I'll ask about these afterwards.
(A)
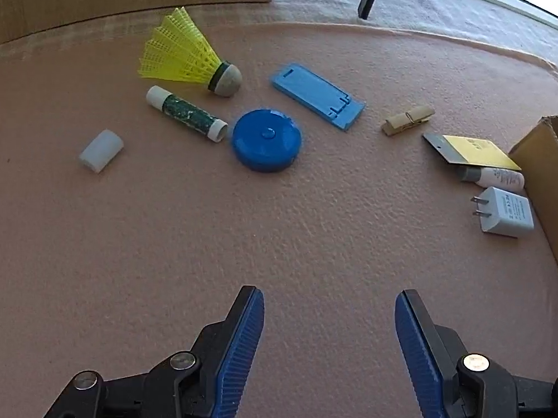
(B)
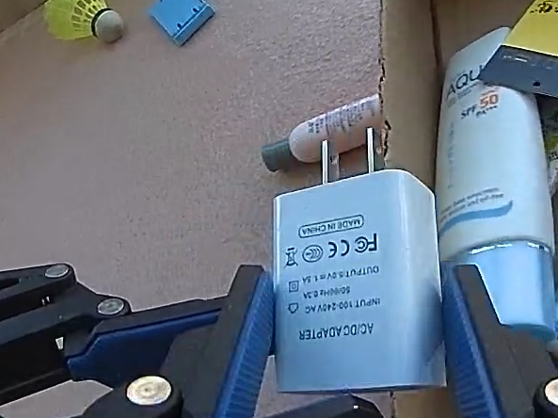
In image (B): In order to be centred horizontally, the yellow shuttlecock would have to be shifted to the right.
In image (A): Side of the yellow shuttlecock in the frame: left.
